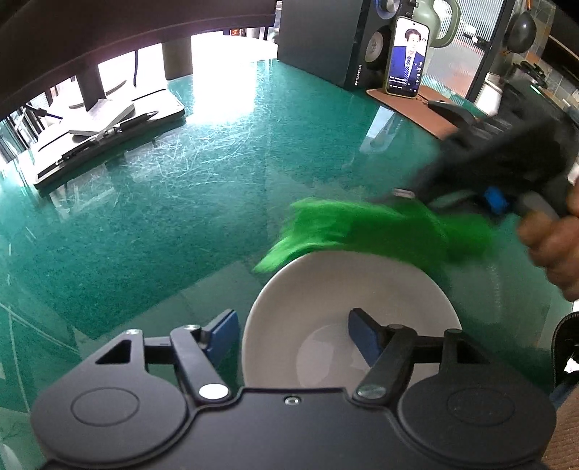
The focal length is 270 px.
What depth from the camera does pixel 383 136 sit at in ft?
1.003

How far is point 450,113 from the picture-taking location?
1.228ft

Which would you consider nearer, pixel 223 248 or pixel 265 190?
pixel 223 248

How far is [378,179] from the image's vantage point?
252 millimetres

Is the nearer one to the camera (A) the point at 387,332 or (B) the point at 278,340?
(A) the point at 387,332

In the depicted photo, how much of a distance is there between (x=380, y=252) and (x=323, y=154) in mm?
156

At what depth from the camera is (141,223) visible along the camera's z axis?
0.630ft

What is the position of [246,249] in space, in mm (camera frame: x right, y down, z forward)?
(-33, 0, 189)

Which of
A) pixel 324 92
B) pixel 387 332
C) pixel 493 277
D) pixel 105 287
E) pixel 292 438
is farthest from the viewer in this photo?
pixel 324 92

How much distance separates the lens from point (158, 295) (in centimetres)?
16.1

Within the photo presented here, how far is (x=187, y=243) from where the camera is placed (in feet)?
0.612

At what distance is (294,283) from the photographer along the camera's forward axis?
140mm

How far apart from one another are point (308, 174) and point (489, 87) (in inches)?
64.10

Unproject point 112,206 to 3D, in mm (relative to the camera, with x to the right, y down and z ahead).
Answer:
(-162, -38, 199)

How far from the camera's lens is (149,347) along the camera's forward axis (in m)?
0.082

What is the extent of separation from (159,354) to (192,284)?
8.9cm

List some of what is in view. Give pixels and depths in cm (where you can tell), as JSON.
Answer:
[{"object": "white bowl", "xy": [343, 285], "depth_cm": 15.1}, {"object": "phone", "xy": [407, 58], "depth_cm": 34.8}, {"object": "brown mat", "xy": [416, 108], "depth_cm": 38.5}, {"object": "green glass table", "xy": [180, 202]}, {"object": "black speaker", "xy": [325, 39], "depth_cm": 34.4}, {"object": "cloth", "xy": [362, 228]}]

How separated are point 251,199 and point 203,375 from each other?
0.169 metres
